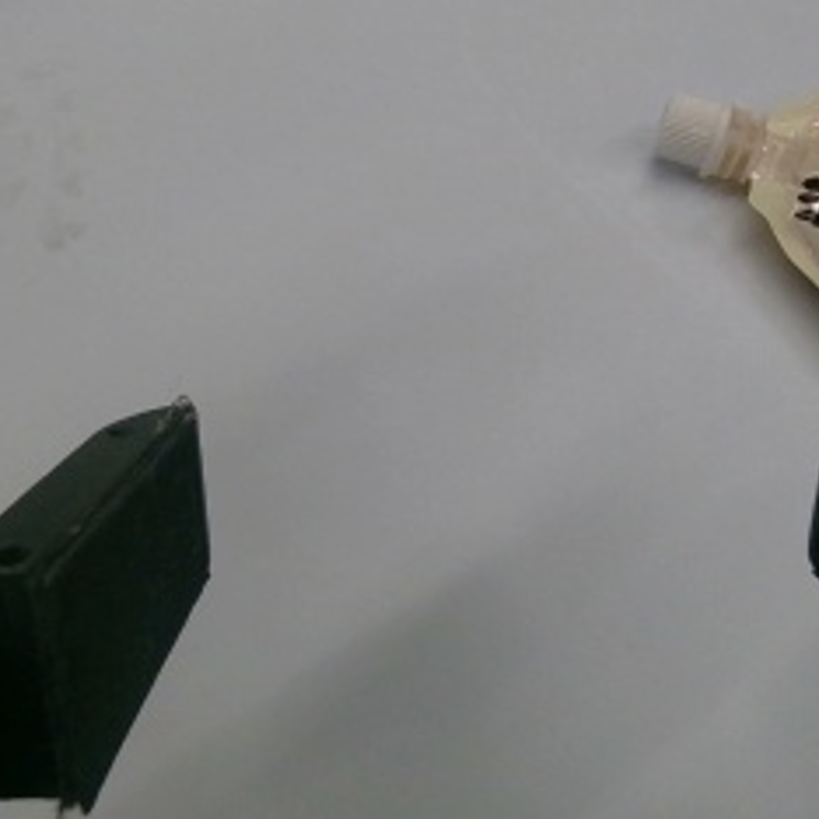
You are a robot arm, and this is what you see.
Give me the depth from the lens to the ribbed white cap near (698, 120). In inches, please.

8.0 inches

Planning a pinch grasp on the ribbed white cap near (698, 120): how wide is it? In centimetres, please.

1.7 centimetres

